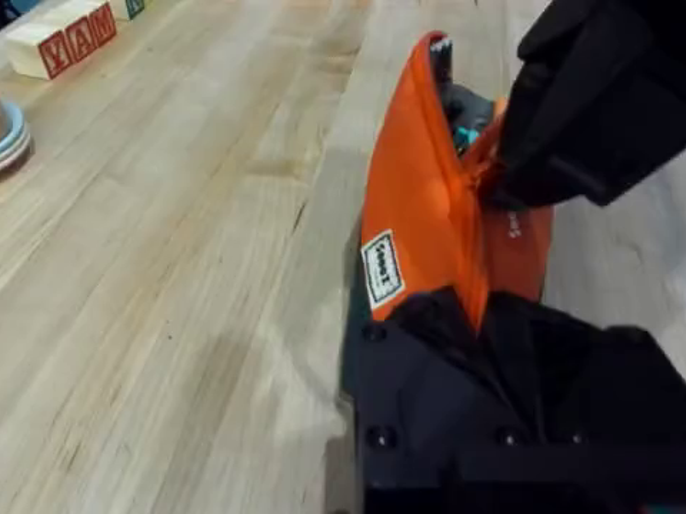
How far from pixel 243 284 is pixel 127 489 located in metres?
0.11

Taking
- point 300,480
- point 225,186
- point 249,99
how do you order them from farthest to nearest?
point 249,99 → point 225,186 → point 300,480

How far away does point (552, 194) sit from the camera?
18.9 centimetres

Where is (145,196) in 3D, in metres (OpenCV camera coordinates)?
(-0.125, -0.038, 0.330)

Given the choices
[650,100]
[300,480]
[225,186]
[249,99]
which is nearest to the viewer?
[650,100]

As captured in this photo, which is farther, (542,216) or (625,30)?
(542,216)

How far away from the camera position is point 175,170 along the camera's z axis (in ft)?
1.14

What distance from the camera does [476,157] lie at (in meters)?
0.22

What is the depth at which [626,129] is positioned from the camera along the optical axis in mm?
157

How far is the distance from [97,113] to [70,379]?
22.6 centimetres

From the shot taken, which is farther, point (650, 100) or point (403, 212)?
point (403, 212)

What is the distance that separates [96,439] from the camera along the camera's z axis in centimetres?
22.4

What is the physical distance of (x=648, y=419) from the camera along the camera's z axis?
0.11 metres

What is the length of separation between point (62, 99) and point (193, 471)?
12.49 inches

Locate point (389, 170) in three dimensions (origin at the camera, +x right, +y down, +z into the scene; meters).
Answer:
(0.021, -0.040, 0.239)

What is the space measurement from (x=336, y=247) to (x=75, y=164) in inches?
7.36

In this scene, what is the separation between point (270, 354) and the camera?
25.6 centimetres

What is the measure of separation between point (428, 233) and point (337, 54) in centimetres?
31.5

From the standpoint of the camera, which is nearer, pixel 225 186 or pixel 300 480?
pixel 300 480

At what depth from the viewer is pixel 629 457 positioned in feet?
0.30

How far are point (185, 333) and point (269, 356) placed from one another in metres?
0.04

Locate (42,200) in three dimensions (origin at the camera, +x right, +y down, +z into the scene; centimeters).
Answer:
(-18.5, -3.5, 32.2)

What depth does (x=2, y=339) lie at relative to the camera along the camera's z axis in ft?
0.83
